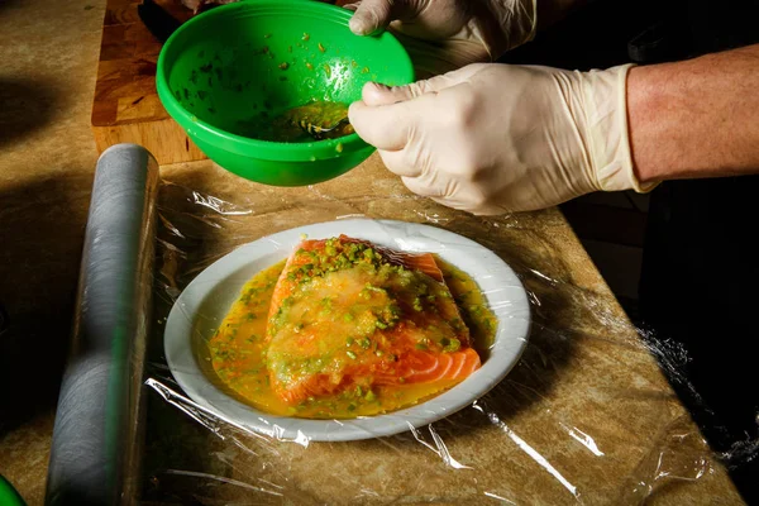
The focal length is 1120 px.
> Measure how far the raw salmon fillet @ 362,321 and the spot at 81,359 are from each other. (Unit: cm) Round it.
17 cm
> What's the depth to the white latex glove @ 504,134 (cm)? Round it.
72 cm
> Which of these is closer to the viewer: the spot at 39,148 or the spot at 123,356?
the spot at 123,356
